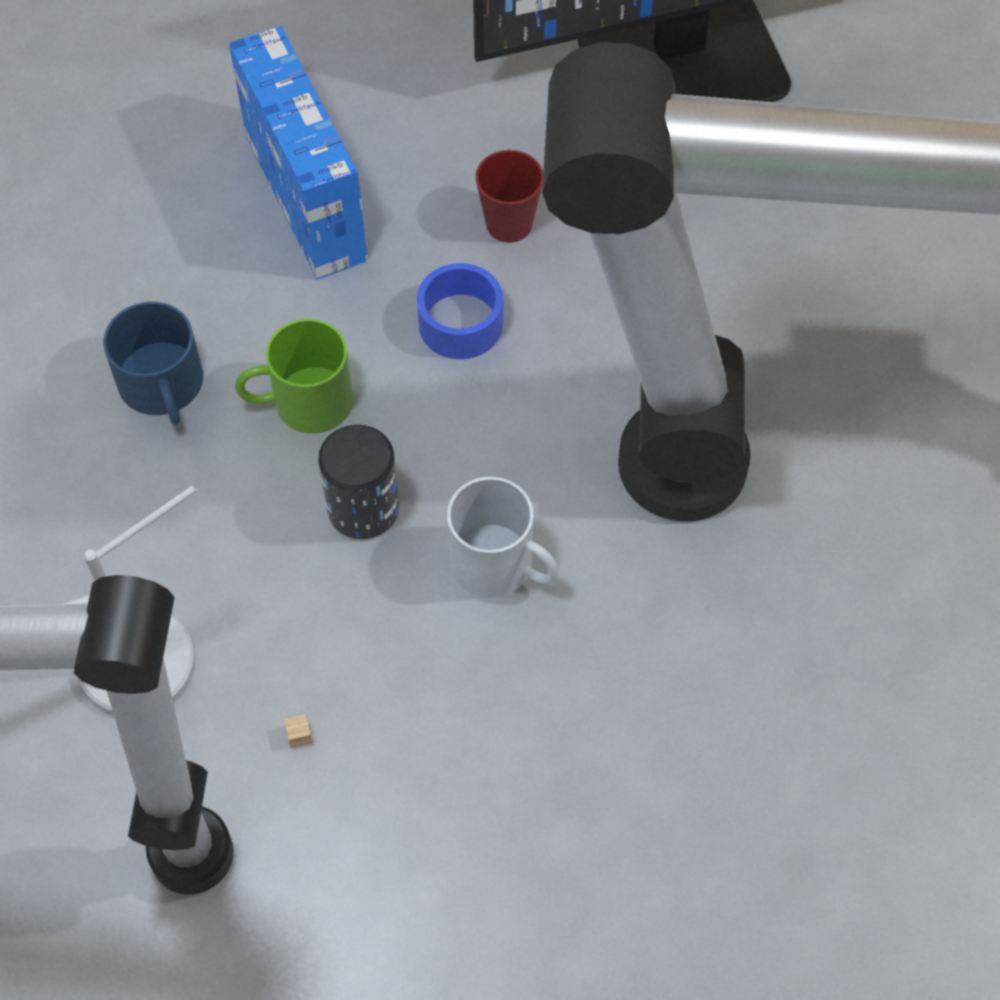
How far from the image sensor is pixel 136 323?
76.44 inches

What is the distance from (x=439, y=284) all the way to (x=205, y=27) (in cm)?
48.6

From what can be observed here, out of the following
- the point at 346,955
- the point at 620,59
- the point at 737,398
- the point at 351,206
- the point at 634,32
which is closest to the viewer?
the point at 620,59

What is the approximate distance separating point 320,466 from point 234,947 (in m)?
0.46

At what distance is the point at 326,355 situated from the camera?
194.3cm

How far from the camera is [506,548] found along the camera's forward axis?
1.76 m

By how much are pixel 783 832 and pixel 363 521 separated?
0.51 metres

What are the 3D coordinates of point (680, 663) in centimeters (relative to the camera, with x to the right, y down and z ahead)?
(17.6, 16.0, 180.8)

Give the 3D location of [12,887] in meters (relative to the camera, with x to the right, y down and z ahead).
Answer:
(-0.448, 0.356, 1.703)

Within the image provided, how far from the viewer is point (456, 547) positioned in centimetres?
178.1

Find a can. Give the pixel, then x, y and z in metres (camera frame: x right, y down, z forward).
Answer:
(359, 481), at (-0.135, -0.018, 1.780)

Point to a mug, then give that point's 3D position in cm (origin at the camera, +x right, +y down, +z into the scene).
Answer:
(305, 363), at (-20.6, -14.4, 195.8)

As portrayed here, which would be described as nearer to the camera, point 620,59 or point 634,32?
point 620,59

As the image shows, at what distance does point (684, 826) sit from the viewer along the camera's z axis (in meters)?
1.73

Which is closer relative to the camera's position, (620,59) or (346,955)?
(620,59)

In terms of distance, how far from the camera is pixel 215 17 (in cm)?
220.9

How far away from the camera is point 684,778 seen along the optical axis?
5.748ft

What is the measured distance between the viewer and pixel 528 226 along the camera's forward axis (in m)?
2.03

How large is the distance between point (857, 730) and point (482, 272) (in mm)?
620
